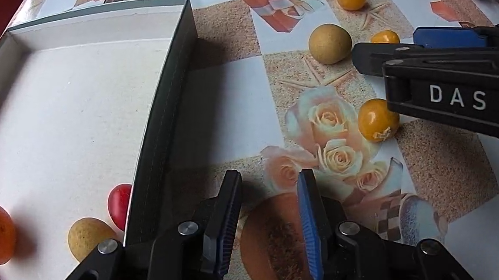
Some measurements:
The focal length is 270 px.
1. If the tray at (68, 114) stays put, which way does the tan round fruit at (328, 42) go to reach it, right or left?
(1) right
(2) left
2
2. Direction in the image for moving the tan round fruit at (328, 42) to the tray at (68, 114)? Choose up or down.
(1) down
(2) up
1
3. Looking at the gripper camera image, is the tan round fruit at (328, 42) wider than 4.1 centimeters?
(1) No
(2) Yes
1
